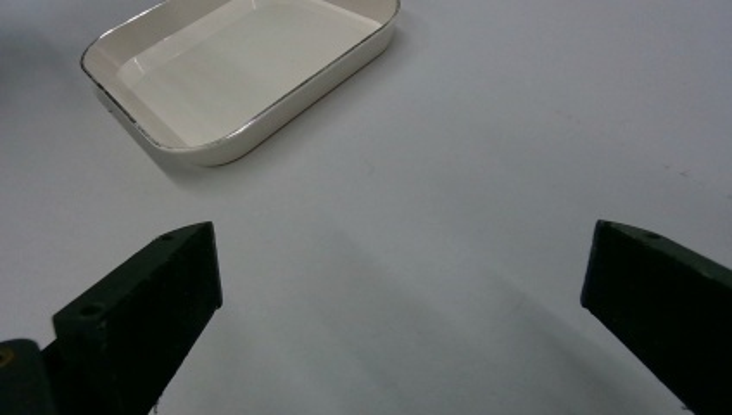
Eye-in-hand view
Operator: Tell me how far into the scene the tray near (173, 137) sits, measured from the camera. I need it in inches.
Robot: roughly 7.5 inches
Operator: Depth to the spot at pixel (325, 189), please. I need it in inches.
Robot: roughly 6.3 inches
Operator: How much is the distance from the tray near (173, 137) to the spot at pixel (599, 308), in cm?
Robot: roughly 19.2 centimetres
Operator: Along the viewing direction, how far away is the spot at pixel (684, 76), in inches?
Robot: roughly 6.6 inches
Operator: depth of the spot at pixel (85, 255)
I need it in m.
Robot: roughly 0.157 metres
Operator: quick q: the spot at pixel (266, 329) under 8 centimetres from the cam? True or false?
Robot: false
